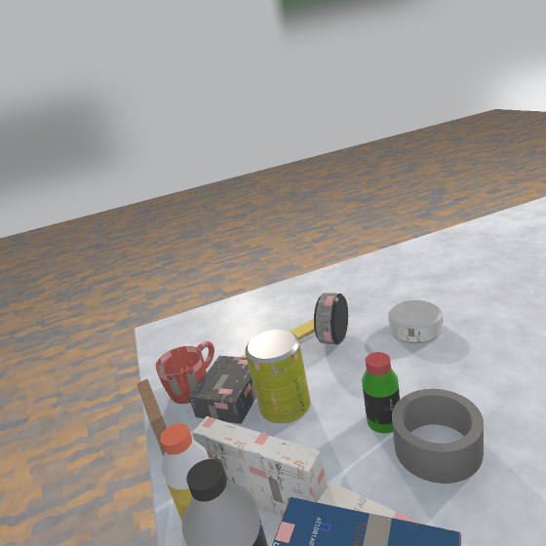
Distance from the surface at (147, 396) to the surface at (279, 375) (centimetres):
18.7
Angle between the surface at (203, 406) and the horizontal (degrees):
90
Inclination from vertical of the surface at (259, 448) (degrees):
90
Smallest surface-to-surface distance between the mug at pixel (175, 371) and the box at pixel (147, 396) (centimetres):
2.1
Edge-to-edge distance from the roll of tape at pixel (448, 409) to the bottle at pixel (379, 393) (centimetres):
0.4
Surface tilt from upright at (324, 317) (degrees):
35
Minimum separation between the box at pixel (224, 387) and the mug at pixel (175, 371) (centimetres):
0.7
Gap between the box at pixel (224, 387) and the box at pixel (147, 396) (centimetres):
4.3
